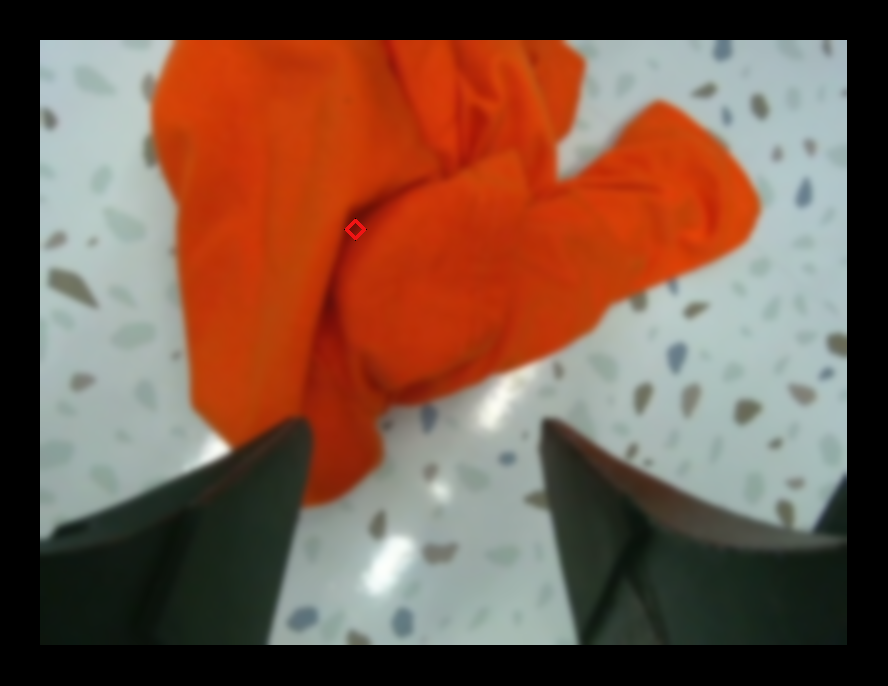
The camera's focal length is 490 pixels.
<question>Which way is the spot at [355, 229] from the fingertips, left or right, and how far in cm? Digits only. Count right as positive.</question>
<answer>-2.6</answer>
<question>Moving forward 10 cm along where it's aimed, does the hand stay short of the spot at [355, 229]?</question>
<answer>no</answer>
